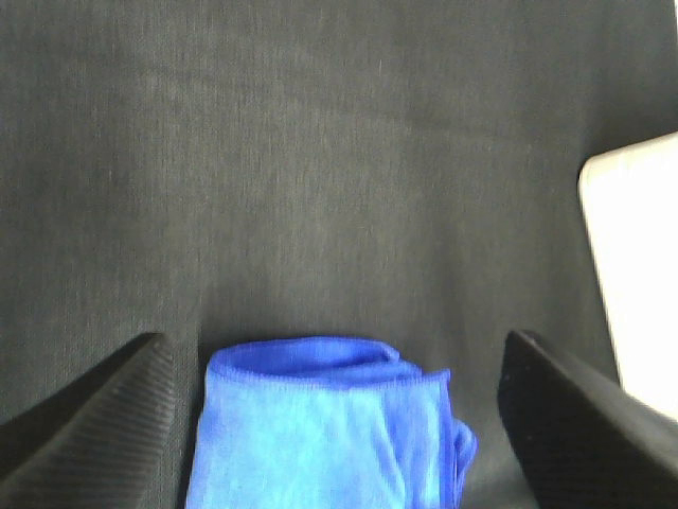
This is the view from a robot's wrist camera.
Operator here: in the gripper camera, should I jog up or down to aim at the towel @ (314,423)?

It's down.

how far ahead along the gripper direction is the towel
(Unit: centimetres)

Close to 12.0cm.

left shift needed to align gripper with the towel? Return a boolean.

True

